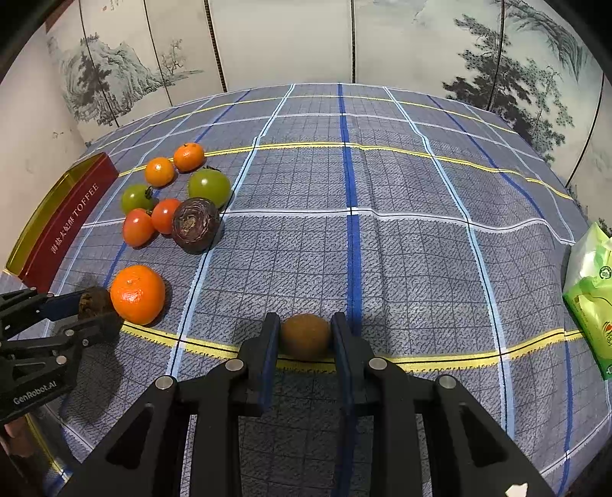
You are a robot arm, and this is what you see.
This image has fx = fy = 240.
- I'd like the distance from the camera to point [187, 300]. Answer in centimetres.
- About 14.2 cm.
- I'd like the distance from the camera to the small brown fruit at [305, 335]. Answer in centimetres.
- About 10.5 cm.
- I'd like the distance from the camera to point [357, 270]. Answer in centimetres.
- About 14.5 cm.
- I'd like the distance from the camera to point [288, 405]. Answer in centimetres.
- About 10.3 cm.
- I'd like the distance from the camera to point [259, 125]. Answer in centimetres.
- About 28.9 cm.
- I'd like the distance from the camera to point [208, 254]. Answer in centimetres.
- About 16.3 cm.
